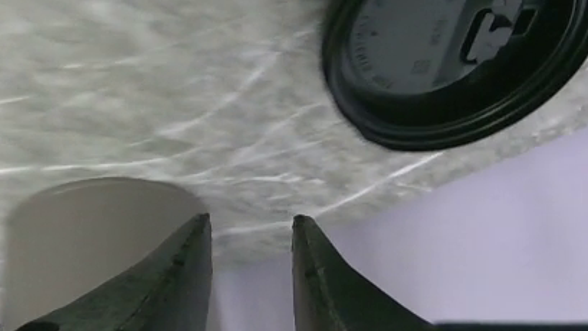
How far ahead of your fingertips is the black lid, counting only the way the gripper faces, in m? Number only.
0.078
